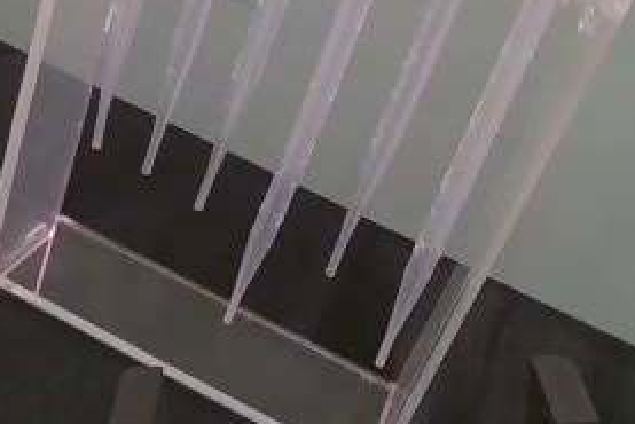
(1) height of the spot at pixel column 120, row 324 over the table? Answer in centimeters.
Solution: Its height is 0.0 centimeters.
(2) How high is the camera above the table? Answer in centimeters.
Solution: The camera is at 23.3 centimeters.
